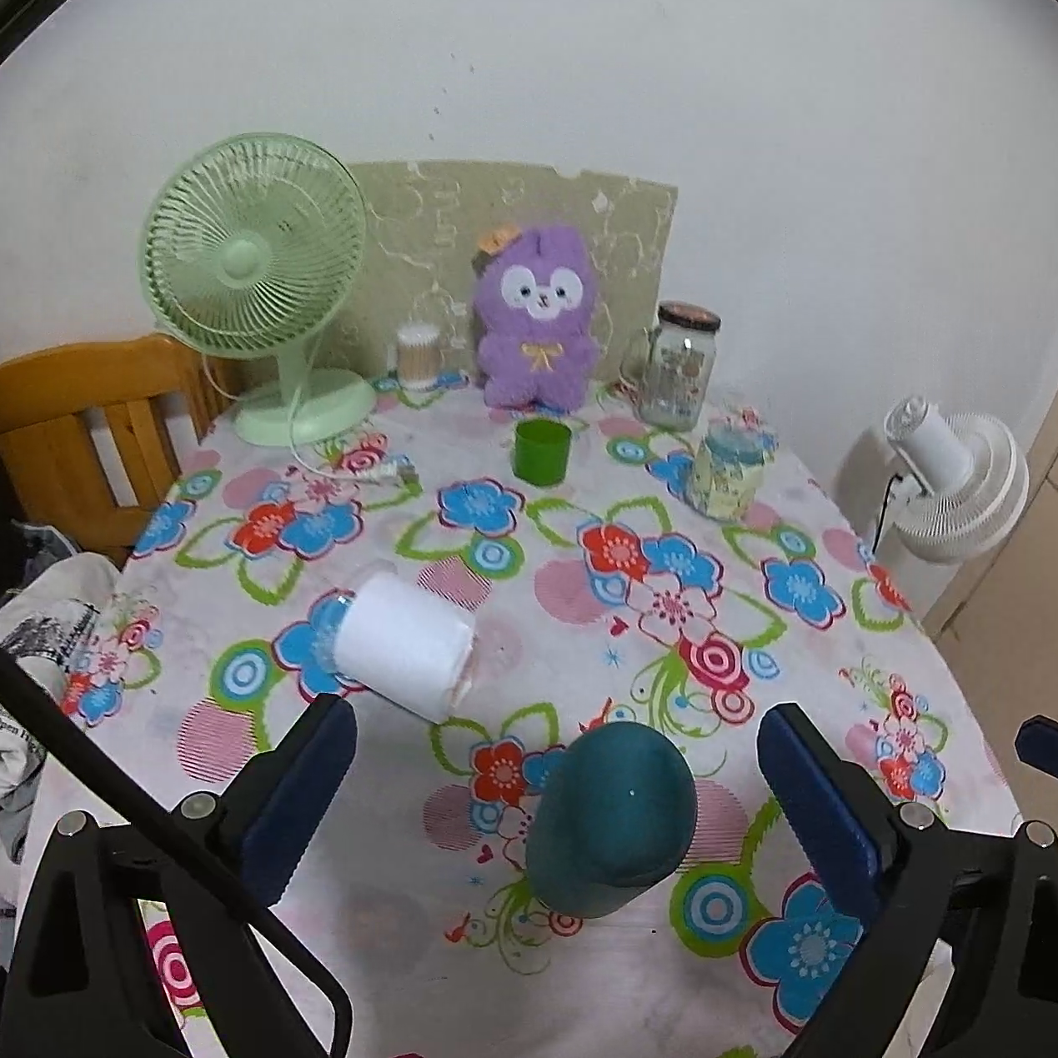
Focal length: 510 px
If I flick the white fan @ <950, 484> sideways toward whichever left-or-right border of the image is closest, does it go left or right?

right

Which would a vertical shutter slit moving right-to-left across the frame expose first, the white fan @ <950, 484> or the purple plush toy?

the white fan

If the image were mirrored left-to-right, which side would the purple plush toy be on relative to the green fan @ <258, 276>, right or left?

left

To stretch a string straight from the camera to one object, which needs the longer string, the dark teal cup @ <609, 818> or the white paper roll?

the white paper roll

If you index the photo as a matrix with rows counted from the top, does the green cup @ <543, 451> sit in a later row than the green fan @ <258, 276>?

yes

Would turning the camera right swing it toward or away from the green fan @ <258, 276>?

away from

